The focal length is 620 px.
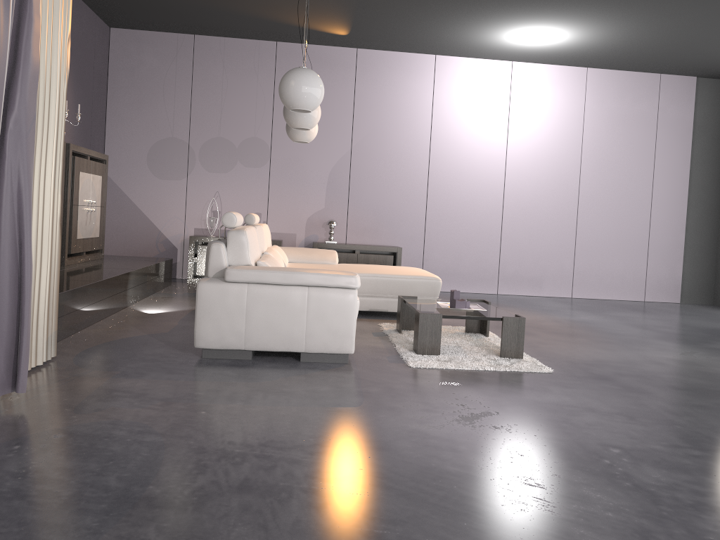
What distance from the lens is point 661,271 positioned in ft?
27.1

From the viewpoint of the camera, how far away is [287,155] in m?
7.76

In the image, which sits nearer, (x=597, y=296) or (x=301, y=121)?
(x=301, y=121)

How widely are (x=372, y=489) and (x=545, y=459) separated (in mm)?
742

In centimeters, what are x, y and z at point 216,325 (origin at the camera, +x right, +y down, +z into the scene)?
(-82, 50, 357)

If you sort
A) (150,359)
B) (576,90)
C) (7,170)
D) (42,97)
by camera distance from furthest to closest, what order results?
(576,90) → (150,359) → (42,97) → (7,170)

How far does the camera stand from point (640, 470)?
2.26m

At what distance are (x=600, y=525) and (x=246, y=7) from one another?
600cm

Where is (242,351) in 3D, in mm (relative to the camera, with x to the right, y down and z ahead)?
(-680, 655, 3619)

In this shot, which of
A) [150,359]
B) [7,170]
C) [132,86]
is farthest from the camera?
[132,86]

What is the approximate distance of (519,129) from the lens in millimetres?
8013

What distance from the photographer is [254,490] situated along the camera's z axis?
1.91 meters

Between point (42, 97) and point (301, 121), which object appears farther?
point (301, 121)

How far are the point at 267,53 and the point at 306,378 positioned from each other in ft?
17.8

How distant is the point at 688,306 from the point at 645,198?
1.48m

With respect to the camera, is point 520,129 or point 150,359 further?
point 520,129

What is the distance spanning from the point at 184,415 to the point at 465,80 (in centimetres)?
636

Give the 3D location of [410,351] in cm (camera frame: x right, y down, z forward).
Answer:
(33, 73, 408)

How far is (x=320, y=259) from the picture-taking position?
605cm

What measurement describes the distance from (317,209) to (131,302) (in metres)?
2.94

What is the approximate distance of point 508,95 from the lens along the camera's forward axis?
7981 mm

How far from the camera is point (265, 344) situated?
142 inches

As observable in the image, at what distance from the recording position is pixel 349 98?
7803 millimetres
